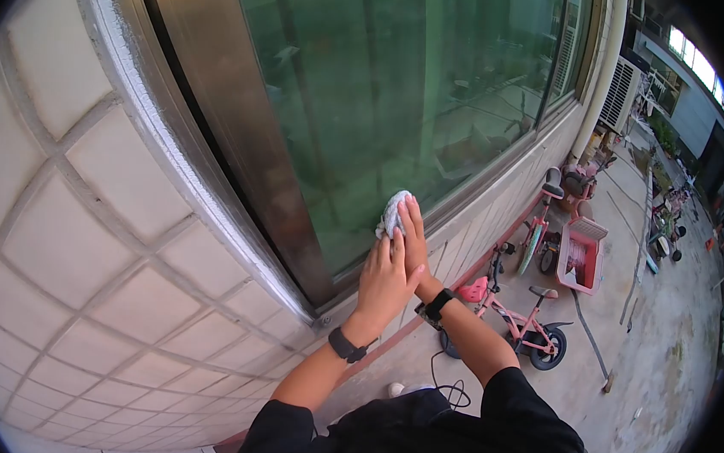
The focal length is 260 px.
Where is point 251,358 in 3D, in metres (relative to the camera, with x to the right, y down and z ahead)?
(-0.189, 0.228, 0.385)

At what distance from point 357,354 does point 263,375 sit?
0.286m

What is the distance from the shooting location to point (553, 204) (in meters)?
1.985

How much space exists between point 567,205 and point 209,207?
2.485 metres

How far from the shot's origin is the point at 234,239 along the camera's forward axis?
25.1 cm

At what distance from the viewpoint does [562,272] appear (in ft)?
4.490

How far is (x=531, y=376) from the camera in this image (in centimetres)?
119.4

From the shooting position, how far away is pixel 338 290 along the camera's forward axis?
541 mm

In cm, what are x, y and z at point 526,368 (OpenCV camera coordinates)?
(103.2, 85.3, 121.1)

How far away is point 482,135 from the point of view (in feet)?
6.294

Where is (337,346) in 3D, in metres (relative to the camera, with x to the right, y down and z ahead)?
(-0.034, 0.176, 0.358)

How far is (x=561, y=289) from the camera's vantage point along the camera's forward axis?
162.0cm

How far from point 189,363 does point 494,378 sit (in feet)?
1.473

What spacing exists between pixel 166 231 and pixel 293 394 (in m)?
0.302

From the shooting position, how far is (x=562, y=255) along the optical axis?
4.629 ft

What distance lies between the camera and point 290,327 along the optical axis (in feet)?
1.328

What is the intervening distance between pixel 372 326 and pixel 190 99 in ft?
1.185
